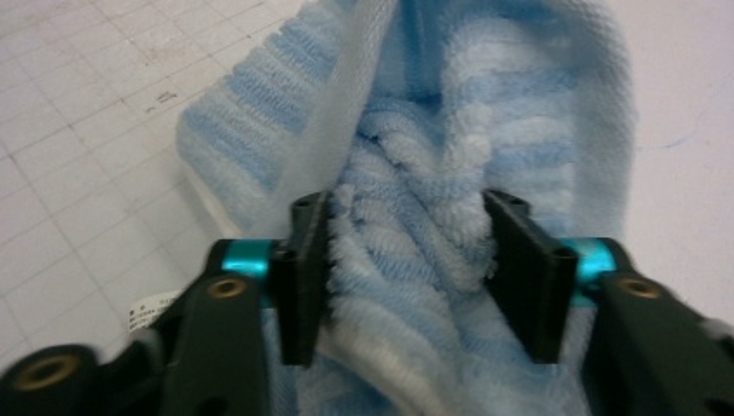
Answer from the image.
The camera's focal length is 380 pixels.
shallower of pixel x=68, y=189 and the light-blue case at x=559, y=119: not in this picture
